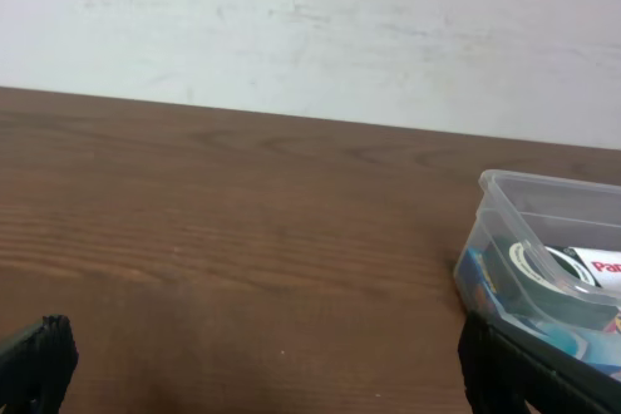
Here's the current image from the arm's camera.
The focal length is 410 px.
If the hand keeps moving straight where it points, how far until the fingertips are level with the container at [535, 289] in m? Answer in JSON. -> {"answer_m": 0.139}
Is it a move to the right to line the TCP up with the container? Answer in JSON. -> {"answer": true}
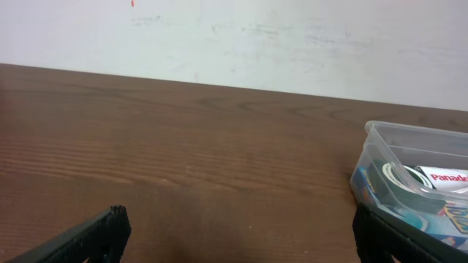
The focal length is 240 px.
If the hand keeps moving straight where it points, how far until the fingertips are level with the container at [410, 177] in m? Answer in JSON. -> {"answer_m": 0.122}
Is it a move to the right to line the TCP up with the container? Answer in JSON. -> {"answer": true}
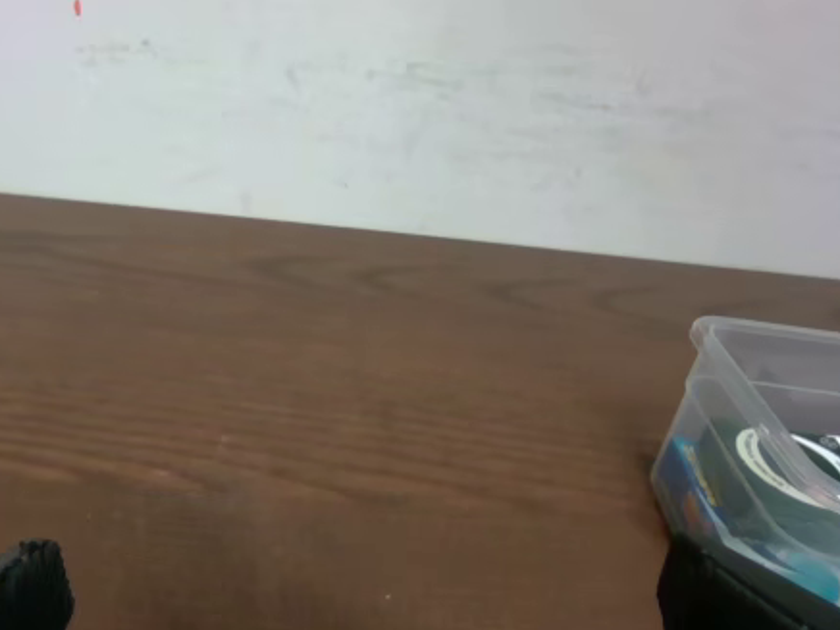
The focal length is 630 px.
If the hand keeps moving straight where it points, how far until the fingertips are level with the container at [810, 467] in m? Answer in JSON. -> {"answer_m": 0.123}
Is it a move to the right to line the TCP up with the container? Answer in JSON. -> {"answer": true}
